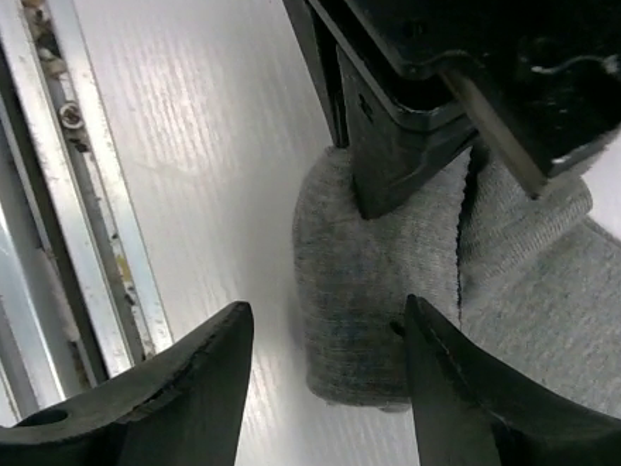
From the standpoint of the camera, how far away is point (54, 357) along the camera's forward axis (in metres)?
0.195

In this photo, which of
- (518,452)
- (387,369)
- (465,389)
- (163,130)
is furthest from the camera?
(163,130)

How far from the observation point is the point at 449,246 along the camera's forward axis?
6.13 inches

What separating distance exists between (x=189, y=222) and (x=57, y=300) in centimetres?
5.6

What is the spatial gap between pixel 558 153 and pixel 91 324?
0.175 m

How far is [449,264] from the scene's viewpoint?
156mm

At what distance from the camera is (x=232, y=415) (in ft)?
0.396

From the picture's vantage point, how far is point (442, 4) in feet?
0.221

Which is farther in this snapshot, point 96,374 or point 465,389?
point 96,374

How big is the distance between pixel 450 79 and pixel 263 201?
12.0 centimetres

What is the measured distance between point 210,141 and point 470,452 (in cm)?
13.7

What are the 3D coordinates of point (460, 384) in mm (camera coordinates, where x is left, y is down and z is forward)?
(-24, 24, 86)

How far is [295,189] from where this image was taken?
0.599 ft

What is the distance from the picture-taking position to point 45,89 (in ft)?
0.611

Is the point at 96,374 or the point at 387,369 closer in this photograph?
the point at 387,369

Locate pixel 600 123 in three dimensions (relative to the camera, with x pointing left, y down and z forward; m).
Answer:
(-0.033, -0.012, 0.061)

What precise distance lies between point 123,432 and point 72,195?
139mm

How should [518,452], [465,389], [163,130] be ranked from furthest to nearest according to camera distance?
1. [163,130]
2. [465,389]
3. [518,452]

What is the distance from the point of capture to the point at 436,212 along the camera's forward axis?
0.153 meters

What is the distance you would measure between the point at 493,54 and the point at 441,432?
0.060m

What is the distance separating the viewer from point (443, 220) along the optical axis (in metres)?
0.154

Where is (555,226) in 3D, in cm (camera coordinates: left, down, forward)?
(-7.6, -0.2, 16.9)

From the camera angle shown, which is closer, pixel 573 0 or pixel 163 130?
pixel 573 0
